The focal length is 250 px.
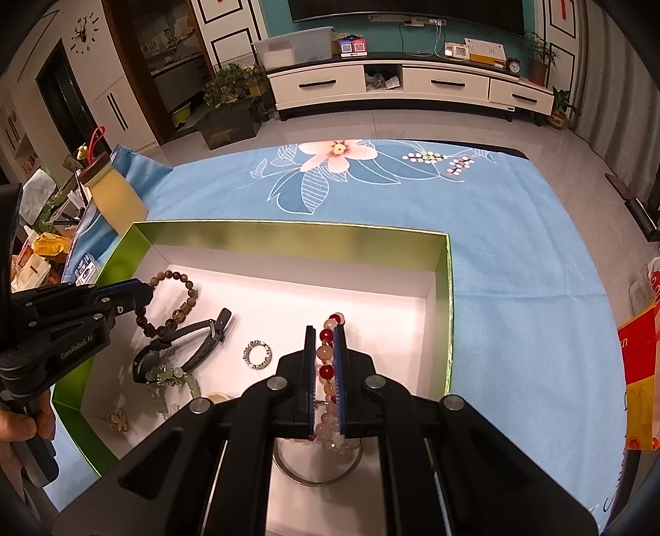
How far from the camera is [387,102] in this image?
138.3 cm

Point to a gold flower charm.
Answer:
(117, 421)

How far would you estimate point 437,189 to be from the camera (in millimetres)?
257

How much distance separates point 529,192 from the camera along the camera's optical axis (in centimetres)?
23.4

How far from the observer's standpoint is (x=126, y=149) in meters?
0.31

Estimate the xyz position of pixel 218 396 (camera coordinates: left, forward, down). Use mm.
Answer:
(81, 160, 96)

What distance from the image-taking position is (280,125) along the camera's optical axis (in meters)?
1.50

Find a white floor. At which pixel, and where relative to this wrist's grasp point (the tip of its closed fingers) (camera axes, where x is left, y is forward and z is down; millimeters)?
[285,306], offset (33, 71, -6)

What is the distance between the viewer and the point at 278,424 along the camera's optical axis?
0.06 m

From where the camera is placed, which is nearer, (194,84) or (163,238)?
(163,238)

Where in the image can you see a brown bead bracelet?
(185,305)

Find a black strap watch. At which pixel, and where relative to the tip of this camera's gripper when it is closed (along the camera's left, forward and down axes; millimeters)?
[193, 340], offset (117, 65, 27)

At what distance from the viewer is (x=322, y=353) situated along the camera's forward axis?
0.12 meters

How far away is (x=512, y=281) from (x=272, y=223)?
200mm

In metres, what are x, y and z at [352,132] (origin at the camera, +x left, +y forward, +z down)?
(-0.151, 1.287, -0.771)

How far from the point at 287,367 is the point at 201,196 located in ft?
1.06

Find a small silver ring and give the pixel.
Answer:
(256, 357)

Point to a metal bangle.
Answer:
(317, 470)

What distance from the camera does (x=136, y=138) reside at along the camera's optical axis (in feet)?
6.12

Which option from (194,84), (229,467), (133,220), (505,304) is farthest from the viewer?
(194,84)

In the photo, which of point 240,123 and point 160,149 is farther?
point 160,149

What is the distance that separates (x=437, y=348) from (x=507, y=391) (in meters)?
0.09

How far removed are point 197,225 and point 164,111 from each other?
282.8 centimetres
